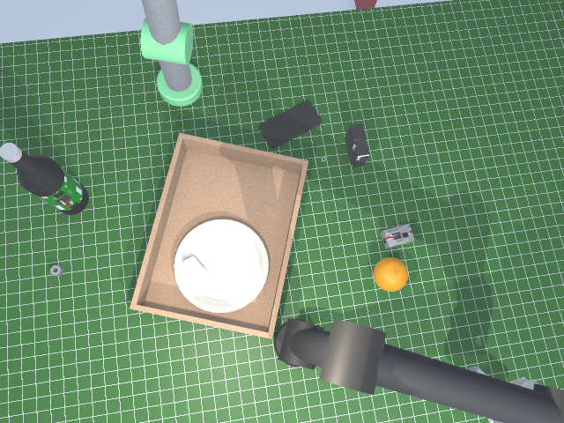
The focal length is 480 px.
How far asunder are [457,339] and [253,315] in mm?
466

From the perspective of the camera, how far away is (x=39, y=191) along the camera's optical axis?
36.22 inches

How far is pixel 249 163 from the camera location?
115.1 centimetres

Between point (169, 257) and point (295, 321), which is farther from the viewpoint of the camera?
point (169, 257)

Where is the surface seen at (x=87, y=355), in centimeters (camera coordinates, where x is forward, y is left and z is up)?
(102.5, 41.6, -30.9)

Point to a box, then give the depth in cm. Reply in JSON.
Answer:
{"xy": [357, 145], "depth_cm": 110.6}

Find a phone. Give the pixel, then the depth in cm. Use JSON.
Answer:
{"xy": [290, 124], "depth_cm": 117.9}

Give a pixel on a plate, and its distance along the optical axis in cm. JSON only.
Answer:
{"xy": [224, 264], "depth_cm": 108.4}

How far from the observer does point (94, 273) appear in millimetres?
1068

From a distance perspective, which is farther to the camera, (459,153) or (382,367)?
(459,153)

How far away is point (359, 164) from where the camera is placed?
3.788 feet

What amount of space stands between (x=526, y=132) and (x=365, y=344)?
875mm

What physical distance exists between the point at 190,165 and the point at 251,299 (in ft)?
1.15

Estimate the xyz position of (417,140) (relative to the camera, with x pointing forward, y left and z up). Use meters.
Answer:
(1.199, -0.339, 0.178)

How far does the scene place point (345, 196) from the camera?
45.31 inches

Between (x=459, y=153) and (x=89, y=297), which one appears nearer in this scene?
(x=89, y=297)

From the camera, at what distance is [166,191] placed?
1.05 m

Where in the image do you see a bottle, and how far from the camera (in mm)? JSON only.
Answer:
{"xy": [47, 180], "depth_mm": 911}

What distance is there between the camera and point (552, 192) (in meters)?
1.19

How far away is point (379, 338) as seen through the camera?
63.5cm

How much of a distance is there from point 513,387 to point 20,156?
0.88 meters
